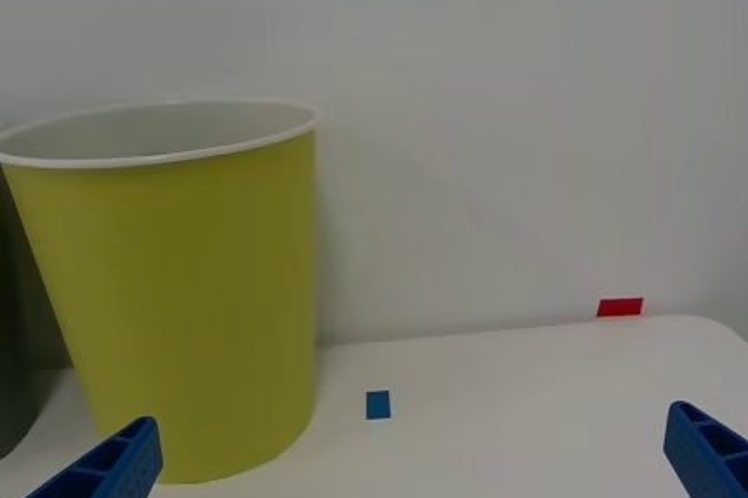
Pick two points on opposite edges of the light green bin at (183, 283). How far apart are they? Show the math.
Real size ≈ 17.0 cm
Edges: (47, 292), (314, 292)
Apparent size = 314 - 47 = 267 px
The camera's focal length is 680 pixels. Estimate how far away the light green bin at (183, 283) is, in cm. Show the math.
Depth = focal length * real size / apparent size = 680 * 17.0 / 267 = 43.3 cm
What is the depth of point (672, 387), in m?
0.547
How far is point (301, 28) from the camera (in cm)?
53.4
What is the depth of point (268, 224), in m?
0.417
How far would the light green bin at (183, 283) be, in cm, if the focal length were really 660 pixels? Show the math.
Depth = focal length * real size / apparent size = 660 * 17.0 / 267 = 42.0 cm
